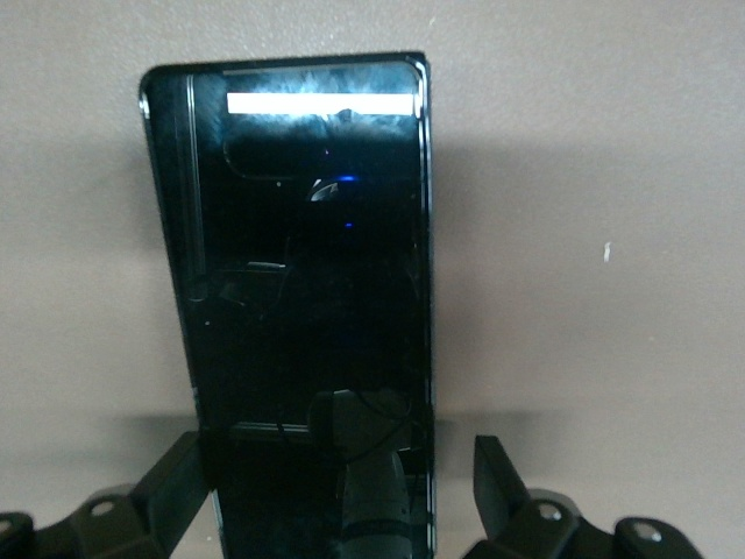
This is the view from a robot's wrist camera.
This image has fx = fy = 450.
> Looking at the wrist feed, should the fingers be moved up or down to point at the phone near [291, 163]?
up
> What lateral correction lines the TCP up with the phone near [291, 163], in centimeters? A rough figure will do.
1 centimeter to the left
